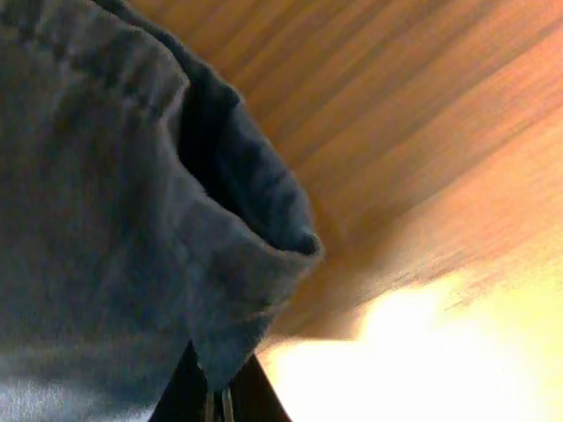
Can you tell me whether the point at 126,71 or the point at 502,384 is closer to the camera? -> the point at 126,71
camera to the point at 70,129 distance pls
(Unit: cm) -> 8.2 centimeters
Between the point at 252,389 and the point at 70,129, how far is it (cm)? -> 5.7 centimeters
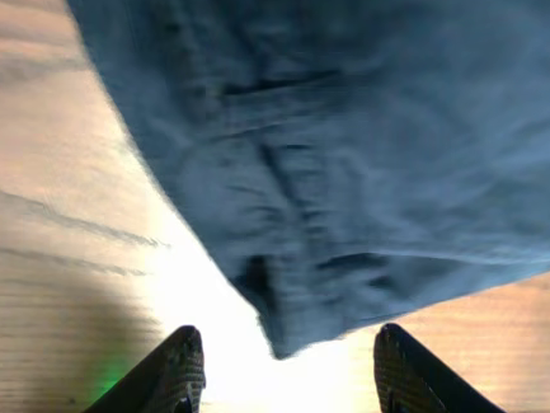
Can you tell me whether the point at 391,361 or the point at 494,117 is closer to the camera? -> the point at 391,361
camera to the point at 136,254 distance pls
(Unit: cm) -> 17.0 centimeters
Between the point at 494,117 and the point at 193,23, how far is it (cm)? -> 11.9 centimeters
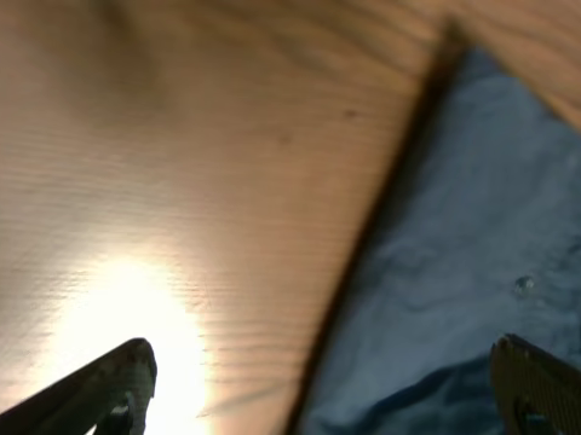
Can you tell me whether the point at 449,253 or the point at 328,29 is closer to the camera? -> the point at 328,29
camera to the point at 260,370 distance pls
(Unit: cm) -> 23.4 centimeters
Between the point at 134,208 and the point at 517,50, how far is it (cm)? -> 24.3 centimeters
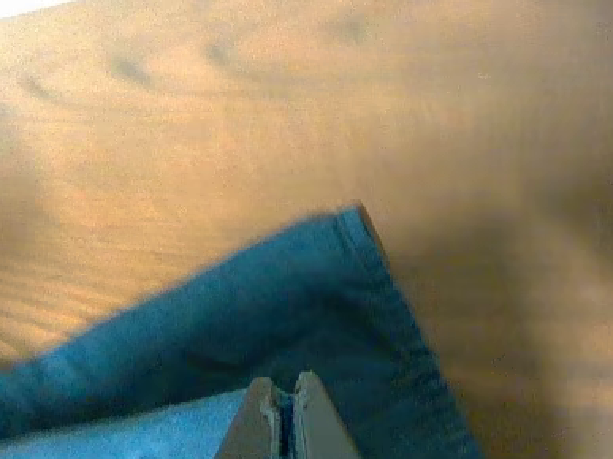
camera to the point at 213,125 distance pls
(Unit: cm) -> 38.1 centimeters
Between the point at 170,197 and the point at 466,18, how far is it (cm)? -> 23.6 centimeters
